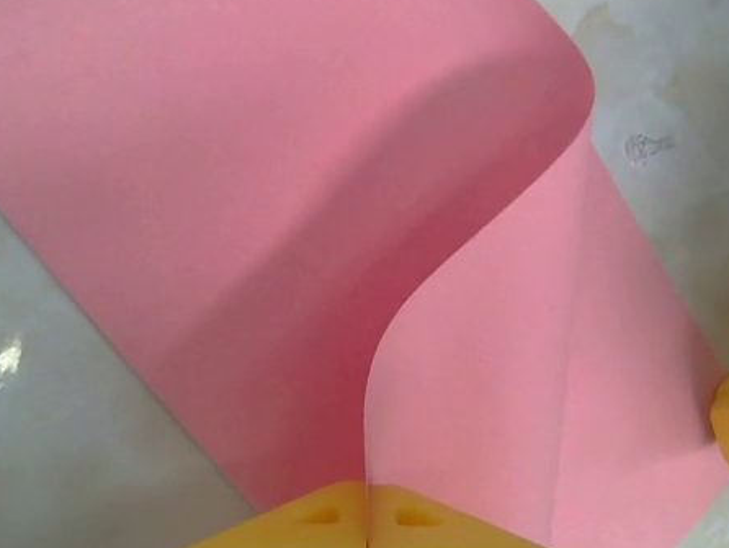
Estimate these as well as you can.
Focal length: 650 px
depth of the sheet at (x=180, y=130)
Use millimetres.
102 mm.
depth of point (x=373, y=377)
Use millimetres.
110 mm.
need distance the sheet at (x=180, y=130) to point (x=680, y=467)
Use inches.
4.9 in.
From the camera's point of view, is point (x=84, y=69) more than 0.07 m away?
Yes.
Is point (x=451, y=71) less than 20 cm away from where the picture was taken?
Yes.
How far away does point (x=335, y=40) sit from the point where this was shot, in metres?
0.111 m.
